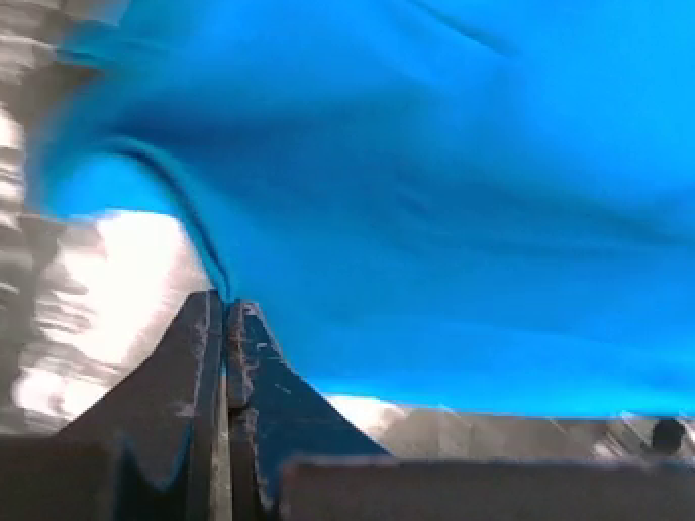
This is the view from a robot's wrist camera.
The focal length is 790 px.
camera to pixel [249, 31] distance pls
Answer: 29.2 cm
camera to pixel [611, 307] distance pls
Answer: 36.7 cm
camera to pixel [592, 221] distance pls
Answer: 35.3 cm
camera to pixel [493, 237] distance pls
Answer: 33.8 cm
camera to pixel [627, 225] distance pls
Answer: 35.9 cm
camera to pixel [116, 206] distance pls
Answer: 30.1 cm
